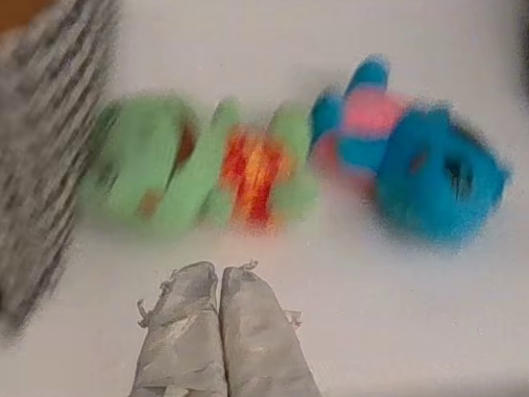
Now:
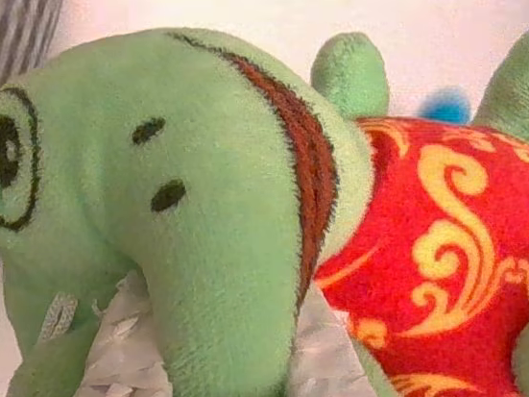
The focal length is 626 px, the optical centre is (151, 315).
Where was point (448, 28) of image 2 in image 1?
[399, 18]
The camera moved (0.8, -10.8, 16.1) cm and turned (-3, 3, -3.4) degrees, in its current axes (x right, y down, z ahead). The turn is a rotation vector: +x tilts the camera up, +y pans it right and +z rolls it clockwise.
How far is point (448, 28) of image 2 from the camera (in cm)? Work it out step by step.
Match in image 1: (399, 18)
Lens distortion: small
Corrected for the turn = (399, 18) rotated by (3, -3, 3.4) degrees = (386, -2)
Shift in x = 386 − 448 = -62 px
Pixels from centre = 386 − 151 = 235 px
Depth = (focal length × move right − pixels from centre × move ahead) ÷ shift = (626 × 0.8 − 235 × 16.1) ÷ (-62) = (500.8 − 3783.5) ÷ (-62) = -3282.7 ÷ (-62) = 52.9 cm
